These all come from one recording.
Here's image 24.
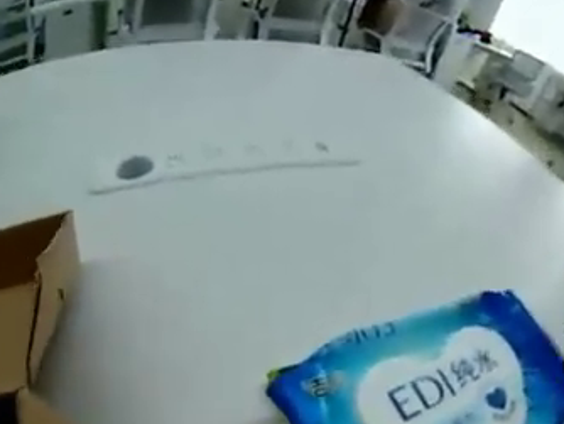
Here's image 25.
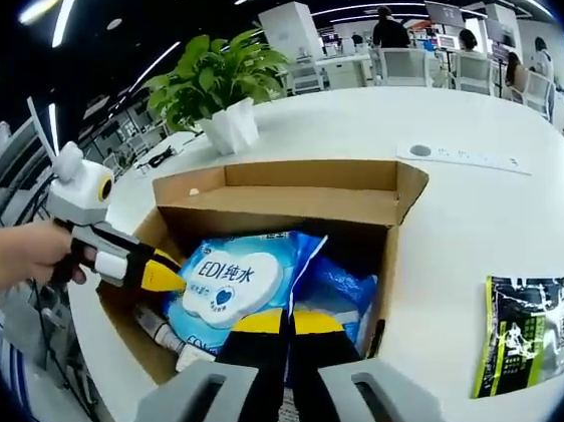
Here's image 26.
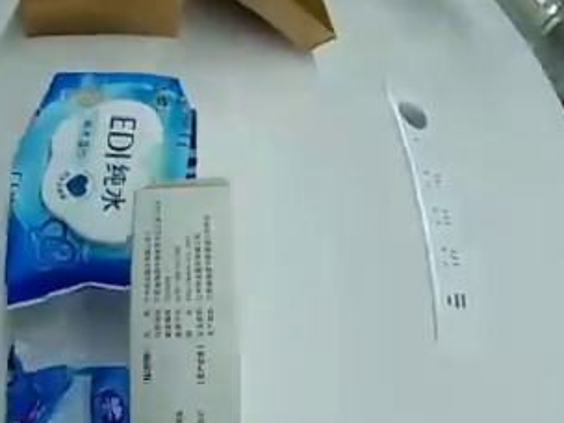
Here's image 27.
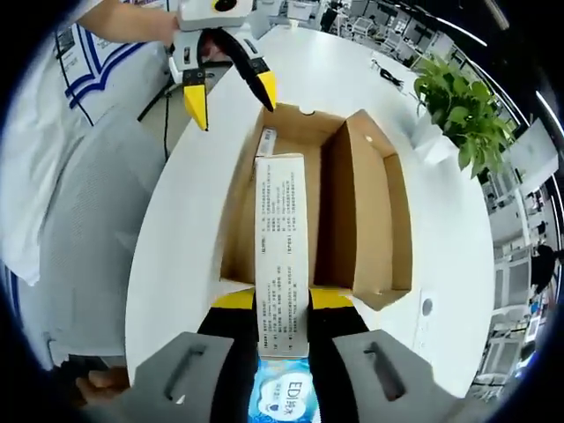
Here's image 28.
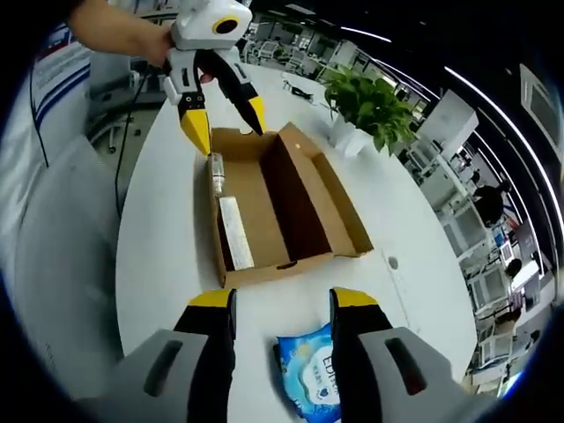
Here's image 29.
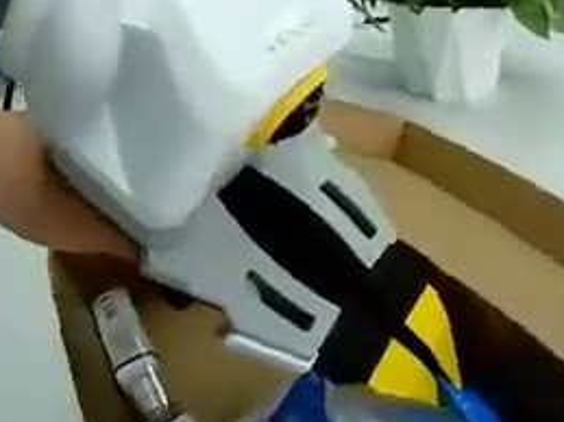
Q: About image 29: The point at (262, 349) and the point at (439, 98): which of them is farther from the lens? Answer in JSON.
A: {"value": "point at (439, 98)"}
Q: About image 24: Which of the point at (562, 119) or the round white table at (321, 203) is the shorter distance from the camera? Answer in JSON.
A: {"value": "round white table at (321, 203)"}
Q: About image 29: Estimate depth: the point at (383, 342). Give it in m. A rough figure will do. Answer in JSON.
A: {"value_m": 0.15}
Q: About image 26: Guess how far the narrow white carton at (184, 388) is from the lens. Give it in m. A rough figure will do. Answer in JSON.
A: {"value_m": 0.08}
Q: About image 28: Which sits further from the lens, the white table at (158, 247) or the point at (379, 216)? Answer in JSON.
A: {"value": "point at (379, 216)"}
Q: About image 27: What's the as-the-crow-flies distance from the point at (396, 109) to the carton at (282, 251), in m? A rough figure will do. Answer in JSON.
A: {"value_m": 0.73}
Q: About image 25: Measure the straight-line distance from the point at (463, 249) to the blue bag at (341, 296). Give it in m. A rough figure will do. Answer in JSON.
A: {"value_m": 0.16}
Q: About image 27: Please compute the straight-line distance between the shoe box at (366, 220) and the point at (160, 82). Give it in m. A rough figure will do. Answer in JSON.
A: {"value_m": 2.27}
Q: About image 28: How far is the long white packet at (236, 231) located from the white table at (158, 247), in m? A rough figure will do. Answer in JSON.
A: {"value_m": 0.14}
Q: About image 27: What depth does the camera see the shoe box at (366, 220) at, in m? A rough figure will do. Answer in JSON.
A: {"value_m": 0.25}
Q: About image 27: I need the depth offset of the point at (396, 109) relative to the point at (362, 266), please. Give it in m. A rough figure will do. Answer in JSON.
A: {"value_m": 0.32}
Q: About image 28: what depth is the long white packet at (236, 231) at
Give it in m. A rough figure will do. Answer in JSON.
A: {"value_m": 0.25}
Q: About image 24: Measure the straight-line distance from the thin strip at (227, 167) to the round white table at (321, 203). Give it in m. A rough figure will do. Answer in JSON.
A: {"value_m": 0.11}
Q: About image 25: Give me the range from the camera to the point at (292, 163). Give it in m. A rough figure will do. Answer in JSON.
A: {"value_m": 0.31}
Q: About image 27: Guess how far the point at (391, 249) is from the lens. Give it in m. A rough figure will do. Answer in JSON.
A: {"value_m": 0.30}
